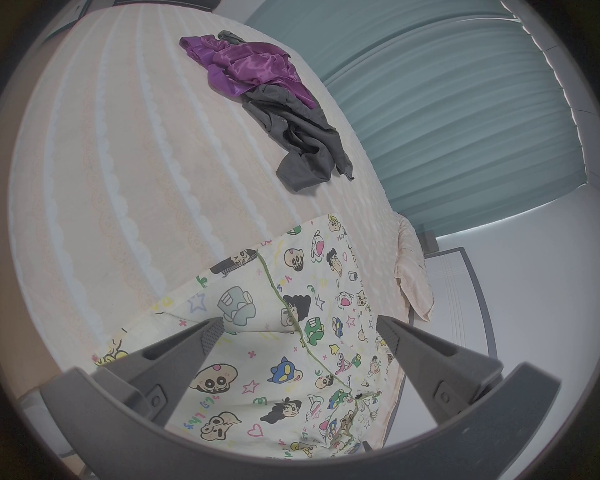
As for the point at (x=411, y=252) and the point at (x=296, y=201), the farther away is the point at (x=411, y=252).
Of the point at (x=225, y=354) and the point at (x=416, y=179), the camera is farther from the point at (x=416, y=179).
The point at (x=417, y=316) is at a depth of 75.0 cm.
